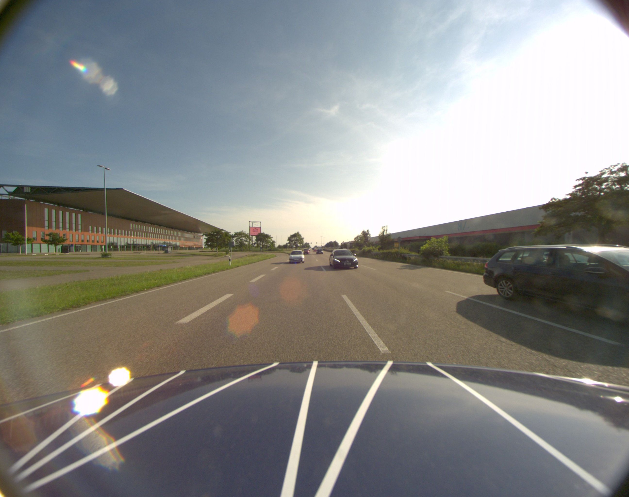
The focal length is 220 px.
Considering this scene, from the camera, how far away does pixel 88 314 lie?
6.21 meters

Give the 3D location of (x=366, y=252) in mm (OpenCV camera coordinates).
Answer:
(8501, 291, 37194)

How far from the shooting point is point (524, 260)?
21.6ft

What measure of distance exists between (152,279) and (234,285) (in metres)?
5.38

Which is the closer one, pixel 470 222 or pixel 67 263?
pixel 67 263

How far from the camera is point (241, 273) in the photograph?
16.1 metres

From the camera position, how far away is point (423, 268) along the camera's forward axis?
15.7 metres

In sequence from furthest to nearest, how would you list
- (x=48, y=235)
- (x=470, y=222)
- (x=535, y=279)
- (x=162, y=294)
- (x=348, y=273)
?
(x=48, y=235)
(x=470, y=222)
(x=348, y=273)
(x=162, y=294)
(x=535, y=279)

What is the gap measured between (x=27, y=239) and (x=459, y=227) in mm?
114299

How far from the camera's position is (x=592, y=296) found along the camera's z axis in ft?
14.8

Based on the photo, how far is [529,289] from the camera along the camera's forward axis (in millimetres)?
5419

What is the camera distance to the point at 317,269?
661 inches

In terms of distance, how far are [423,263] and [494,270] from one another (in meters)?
11.6

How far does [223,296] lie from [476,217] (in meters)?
63.5

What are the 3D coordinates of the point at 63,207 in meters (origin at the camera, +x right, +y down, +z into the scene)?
(-89.96, -15.38, 78.82)

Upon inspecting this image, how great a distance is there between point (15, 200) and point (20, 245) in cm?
1374

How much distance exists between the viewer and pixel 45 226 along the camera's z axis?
72234 millimetres

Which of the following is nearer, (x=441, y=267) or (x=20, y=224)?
(x=441, y=267)

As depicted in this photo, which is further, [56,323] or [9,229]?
[9,229]

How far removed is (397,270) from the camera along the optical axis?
15.3 meters

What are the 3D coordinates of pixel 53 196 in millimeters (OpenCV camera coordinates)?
(-85175, -17655, 71851)

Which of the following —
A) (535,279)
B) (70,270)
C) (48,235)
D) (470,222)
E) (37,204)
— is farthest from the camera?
(37,204)

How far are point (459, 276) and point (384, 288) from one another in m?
2.63
